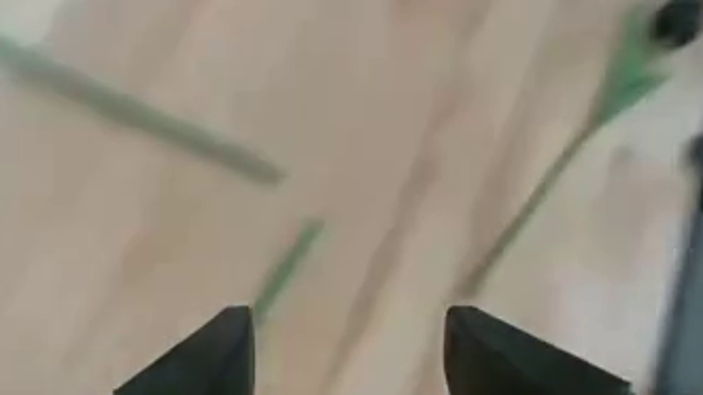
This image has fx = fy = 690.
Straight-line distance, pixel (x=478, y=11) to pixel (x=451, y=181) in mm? 114 mm
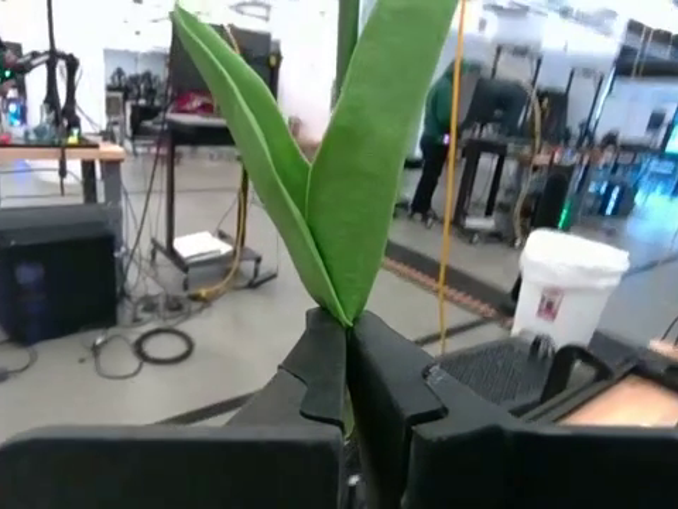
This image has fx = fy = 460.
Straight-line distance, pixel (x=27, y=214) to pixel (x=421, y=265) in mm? 2630 mm
